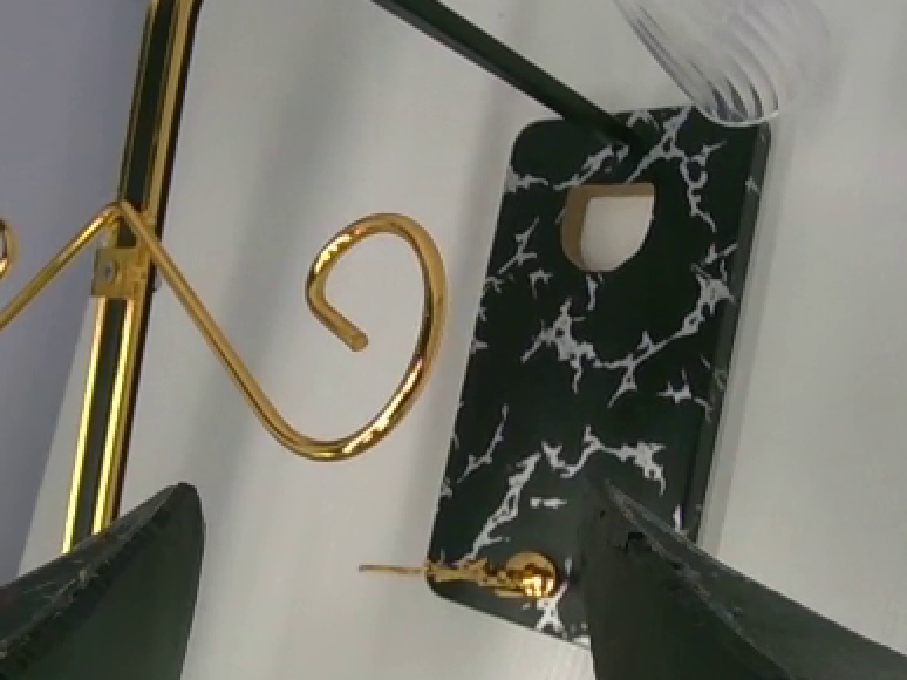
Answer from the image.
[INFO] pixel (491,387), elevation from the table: 1.9 cm
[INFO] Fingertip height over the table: 29.2 cm
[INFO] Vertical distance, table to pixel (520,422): 1.9 cm
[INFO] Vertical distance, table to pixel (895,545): 0.0 cm
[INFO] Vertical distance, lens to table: 40.2 cm
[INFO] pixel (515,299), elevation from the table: 1.9 cm
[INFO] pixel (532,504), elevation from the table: 1.9 cm
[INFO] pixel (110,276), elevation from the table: 27.2 cm
